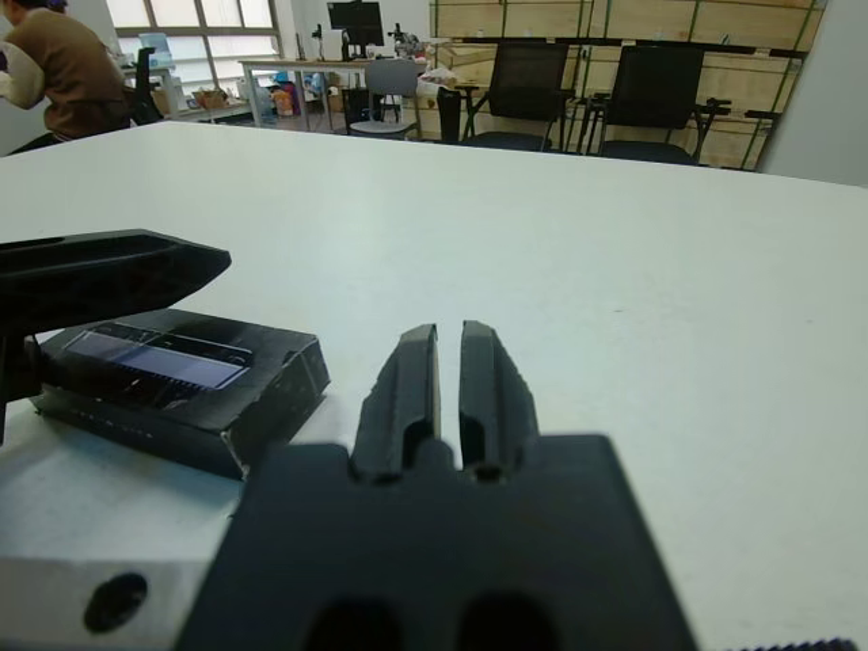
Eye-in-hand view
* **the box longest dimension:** 10.1 cm
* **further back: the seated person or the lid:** the seated person
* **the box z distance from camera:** 13.0 cm
